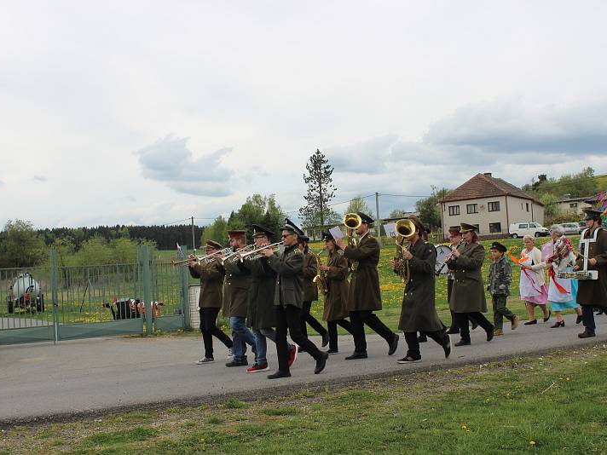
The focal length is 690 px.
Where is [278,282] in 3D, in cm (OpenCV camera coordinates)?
(-32, 70, 882)

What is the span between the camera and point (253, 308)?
9413mm

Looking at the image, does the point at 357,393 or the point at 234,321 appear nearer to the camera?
the point at 357,393

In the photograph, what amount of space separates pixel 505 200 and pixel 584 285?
64.5 m

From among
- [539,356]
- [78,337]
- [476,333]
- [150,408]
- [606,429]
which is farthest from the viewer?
[78,337]

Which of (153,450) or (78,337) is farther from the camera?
(78,337)

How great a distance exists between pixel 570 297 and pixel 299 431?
372 inches

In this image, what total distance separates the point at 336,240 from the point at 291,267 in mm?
2020

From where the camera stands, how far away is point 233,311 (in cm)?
1019

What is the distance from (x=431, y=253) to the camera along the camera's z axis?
9550 millimetres

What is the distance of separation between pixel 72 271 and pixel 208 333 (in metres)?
6.97

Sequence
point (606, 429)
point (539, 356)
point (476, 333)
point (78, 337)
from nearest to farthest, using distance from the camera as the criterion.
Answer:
point (606, 429), point (539, 356), point (476, 333), point (78, 337)

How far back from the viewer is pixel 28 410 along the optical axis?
786cm

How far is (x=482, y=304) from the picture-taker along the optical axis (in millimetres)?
11608

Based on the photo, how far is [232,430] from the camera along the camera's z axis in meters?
6.33

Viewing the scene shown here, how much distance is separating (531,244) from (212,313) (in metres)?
7.35

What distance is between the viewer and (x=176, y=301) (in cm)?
1755

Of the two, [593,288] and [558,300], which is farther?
[558,300]

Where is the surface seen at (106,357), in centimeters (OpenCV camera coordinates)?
(-375, 247, 1316)

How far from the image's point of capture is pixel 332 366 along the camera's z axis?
979 cm

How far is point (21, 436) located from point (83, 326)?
10199 millimetres

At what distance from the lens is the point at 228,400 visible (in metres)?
7.73

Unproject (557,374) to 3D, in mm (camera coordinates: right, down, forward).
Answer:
(2950, 1711, 8130)
